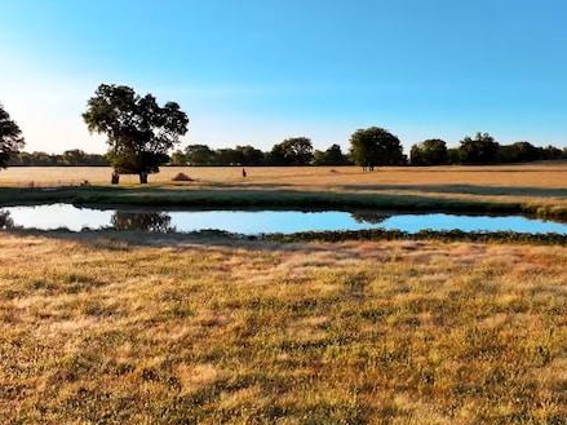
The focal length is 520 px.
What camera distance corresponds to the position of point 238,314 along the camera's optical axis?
11949 millimetres

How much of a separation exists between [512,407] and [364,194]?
44.7m

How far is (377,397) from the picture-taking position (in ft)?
25.4

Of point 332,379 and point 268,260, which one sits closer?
point 332,379

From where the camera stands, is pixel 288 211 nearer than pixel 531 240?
No

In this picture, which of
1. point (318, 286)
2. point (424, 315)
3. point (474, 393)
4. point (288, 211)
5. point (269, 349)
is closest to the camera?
point (474, 393)

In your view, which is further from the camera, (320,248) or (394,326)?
(320,248)

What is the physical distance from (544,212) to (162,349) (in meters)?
36.0

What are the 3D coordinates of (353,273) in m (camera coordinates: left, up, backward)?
(-2.21, -1.93, -16.50)

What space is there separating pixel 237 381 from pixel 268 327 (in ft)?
9.40

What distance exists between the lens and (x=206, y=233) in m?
30.2

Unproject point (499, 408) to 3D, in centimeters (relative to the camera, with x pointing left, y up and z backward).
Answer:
(-303, -276, -732)

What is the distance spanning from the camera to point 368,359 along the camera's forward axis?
30.4 feet

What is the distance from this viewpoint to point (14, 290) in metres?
14.3

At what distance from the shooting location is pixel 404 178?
79.2 meters

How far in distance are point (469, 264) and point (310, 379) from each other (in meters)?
11.8

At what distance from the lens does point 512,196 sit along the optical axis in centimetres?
4659

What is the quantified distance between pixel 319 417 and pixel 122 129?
75.2 metres

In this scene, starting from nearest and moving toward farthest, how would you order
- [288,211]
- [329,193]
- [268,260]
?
[268,260] → [288,211] → [329,193]

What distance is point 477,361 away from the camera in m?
9.16

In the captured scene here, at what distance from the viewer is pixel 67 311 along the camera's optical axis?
12.2 m

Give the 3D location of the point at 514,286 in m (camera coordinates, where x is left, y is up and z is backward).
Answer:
(-6.50, -2.07, -14.68)

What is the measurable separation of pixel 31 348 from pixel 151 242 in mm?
15042
